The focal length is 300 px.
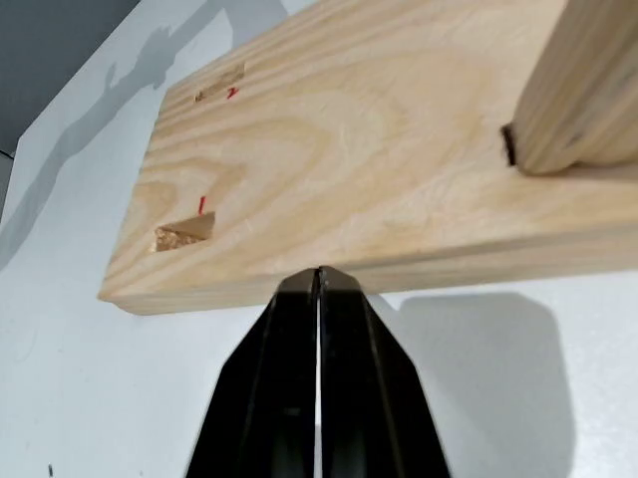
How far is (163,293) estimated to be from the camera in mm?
131

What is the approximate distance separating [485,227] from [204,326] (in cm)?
12.3

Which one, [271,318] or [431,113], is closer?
[271,318]

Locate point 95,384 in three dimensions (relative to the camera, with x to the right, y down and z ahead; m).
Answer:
(-0.121, 0.070, 0.164)

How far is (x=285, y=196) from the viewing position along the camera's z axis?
115 millimetres

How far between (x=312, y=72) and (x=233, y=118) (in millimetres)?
47

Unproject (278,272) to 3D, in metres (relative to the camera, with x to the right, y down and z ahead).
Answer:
(-0.014, 0.006, 0.104)

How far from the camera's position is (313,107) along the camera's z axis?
0.128 meters

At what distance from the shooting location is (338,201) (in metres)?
0.103

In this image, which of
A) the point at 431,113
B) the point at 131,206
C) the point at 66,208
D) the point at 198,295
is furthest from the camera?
the point at 66,208

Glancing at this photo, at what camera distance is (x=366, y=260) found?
3.57 inches

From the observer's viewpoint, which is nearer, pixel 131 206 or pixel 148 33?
pixel 131 206

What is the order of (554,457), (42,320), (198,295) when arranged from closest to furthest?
1. (554,457)
2. (198,295)
3. (42,320)

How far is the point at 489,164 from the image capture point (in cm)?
8.0

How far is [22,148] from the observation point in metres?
0.432

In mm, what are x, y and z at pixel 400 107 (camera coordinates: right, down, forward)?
(28, -51, 104)

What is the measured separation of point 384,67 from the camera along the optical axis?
11.5cm

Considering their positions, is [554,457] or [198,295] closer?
[554,457]

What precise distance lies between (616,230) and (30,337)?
0.320 meters

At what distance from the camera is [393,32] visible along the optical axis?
11.9 centimetres

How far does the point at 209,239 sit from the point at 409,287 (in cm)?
8.2

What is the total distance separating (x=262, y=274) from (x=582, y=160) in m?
0.092

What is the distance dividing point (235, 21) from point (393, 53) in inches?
8.44
